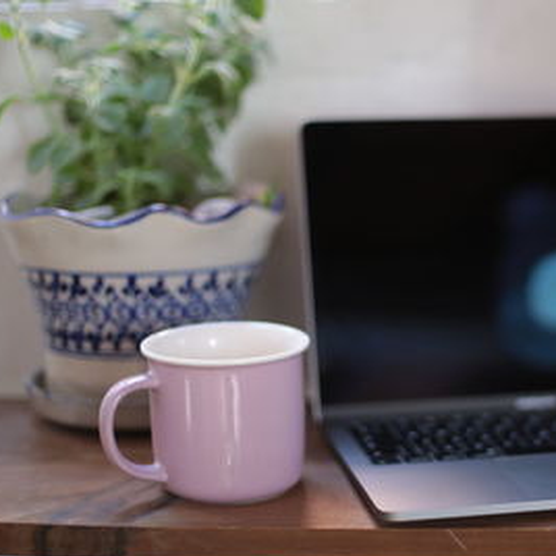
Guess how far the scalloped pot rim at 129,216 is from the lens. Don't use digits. One hundred three centimetres
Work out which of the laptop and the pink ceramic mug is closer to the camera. The pink ceramic mug
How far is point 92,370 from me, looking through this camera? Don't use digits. One hundred eight centimetres
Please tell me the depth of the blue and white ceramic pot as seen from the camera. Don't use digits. One hundred five centimetres
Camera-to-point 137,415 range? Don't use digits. One hundred seven centimetres
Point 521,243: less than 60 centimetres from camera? Nope
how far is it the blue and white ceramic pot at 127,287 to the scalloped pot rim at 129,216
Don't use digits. Five centimetres
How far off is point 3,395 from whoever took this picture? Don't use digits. One hundred nineteen centimetres
